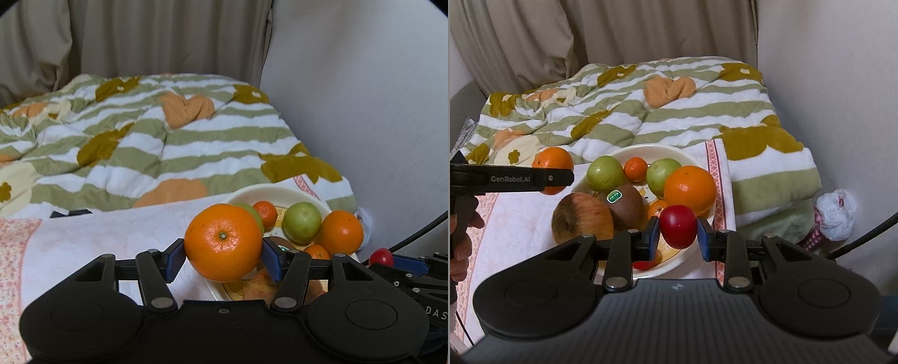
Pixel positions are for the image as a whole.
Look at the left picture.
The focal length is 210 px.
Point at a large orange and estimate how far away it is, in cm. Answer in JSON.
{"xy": [223, 242], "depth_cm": 12.9}
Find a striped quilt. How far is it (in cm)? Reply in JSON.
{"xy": [168, 140], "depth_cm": 65.6}
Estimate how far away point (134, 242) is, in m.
0.236
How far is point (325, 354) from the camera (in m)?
0.037
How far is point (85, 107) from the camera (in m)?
0.709
